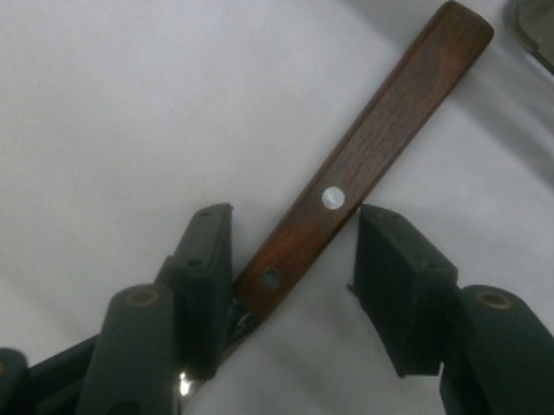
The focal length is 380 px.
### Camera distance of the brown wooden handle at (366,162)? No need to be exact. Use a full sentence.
The brown wooden handle at (366,162) sits 10 centimetres from the camera.

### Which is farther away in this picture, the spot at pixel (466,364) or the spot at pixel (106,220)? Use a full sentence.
Comparing how far the spot at pixel (466,364) and the spot at pixel (106,220) are from the camera, the farther is the spot at pixel (106,220).

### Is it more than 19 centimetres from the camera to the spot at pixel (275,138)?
no

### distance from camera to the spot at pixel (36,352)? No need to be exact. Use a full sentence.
The photo places the spot at pixel (36,352) at a depth of 11 centimetres.

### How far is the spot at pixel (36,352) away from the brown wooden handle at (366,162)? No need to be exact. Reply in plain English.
Straight-line distance, the spot at pixel (36,352) to the brown wooden handle at (366,162): 11 centimetres.

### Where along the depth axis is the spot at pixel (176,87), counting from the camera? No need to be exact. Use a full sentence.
Along the camera's viewing axis, the spot at pixel (176,87) is 11 centimetres out.

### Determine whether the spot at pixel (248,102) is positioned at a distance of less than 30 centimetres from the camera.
yes

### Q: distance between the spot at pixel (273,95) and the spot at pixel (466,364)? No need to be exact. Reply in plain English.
Straight-line distance, the spot at pixel (273,95) to the spot at pixel (466,364): 8 centimetres.

